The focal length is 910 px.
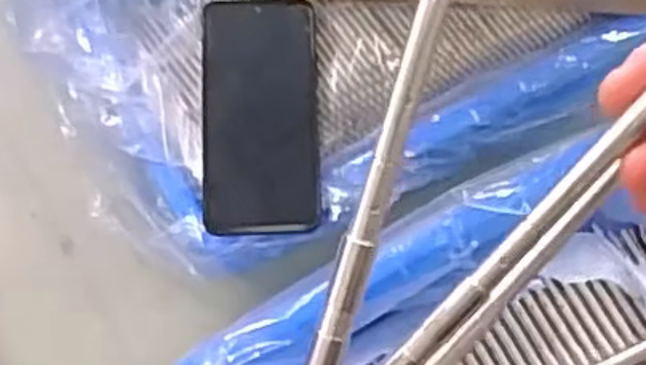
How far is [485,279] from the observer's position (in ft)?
0.803

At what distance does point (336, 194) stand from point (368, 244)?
1.226 feet

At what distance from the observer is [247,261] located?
0.631 meters

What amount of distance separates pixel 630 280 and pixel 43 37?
0.450 m

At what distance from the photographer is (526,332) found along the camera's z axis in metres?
0.654

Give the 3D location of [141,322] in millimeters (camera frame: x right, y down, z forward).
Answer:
(-141, 109, 712)

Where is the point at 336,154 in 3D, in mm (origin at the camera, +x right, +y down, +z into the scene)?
(10, -19, 627)

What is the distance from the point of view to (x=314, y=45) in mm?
634

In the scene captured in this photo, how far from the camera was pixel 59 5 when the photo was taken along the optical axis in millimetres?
639

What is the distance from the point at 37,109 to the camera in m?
0.749

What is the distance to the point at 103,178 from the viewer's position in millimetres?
715

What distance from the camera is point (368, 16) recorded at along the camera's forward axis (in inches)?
25.22

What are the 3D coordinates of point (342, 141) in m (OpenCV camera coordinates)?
(0.014, -0.028, 0.634)

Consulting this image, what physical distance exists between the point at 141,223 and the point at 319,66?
0.613ft

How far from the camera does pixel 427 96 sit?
2.111 ft

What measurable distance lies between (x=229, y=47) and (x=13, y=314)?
28.7cm
